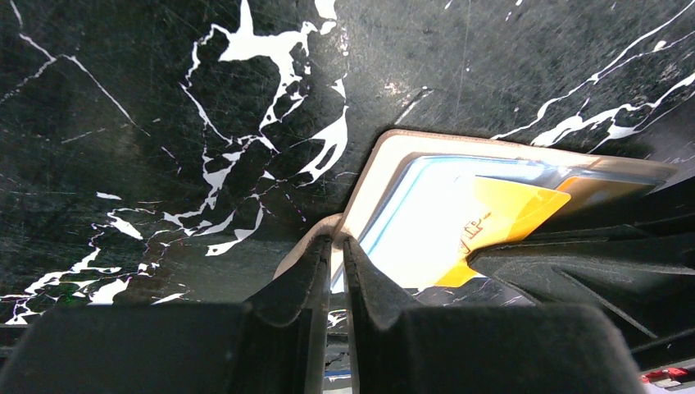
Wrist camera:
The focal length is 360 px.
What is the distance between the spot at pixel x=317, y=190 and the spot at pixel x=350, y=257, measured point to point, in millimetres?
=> roughly 26 mm
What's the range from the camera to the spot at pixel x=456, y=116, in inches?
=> 4.4 in from the camera.
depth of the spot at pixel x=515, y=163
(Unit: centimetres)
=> Estimated at 13.2 cm.
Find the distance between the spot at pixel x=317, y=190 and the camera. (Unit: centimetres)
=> The spot at pixel x=317, y=190 sits about 12.3 cm away.
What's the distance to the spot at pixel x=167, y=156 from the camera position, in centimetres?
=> 9.6 cm, roughly.
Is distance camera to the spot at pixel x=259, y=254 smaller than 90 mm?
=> nope
